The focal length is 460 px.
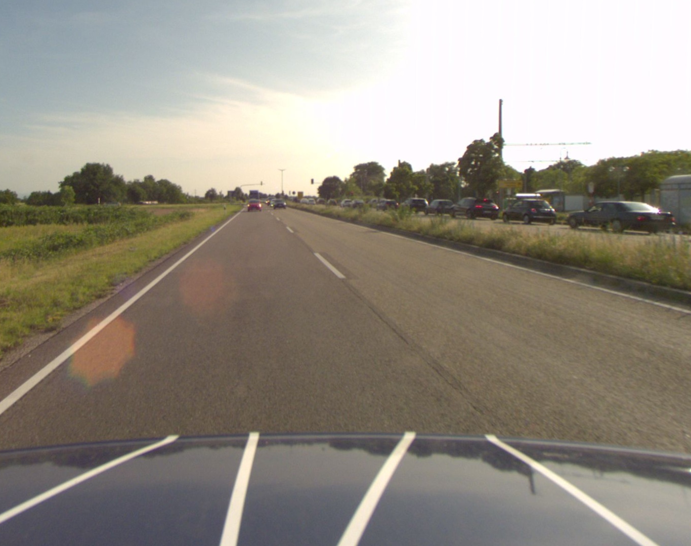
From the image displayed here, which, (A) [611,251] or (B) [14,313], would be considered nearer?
(B) [14,313]

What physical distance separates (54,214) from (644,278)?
37319 mm

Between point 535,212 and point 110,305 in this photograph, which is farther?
point 535,212

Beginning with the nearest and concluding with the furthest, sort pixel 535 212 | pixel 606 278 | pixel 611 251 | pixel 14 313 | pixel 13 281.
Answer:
pixel 14 313 → pixel 606 278 → pixel 611 251 → pixel 13 281 → pixel 535 212

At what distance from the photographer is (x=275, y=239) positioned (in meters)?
18.8

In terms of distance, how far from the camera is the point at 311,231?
22677 mm

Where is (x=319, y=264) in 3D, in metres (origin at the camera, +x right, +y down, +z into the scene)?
(-0.72, -0.21, 11.61)

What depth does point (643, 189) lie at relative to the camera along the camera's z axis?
70295 millimetres

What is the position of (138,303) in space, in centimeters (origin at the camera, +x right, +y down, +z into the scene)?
(-345, 54, 728)

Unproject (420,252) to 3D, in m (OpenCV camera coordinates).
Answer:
(2.00, -0.65, 13.94)

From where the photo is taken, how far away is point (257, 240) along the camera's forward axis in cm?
1811

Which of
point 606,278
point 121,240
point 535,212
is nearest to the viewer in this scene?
point 606,278

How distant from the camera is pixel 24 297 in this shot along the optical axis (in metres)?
7.65

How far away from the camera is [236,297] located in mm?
7746

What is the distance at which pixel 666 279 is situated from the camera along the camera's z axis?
7.93 m

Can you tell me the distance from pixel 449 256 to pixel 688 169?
6275cm

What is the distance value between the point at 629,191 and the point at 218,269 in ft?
231

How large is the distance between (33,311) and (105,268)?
444 centimetres

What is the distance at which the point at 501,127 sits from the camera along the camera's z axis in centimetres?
4906

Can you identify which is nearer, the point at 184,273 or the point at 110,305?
the point at 110,305

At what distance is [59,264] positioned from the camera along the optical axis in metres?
14.0

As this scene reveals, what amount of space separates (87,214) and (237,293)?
33.4 m

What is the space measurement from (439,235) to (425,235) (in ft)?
3.04
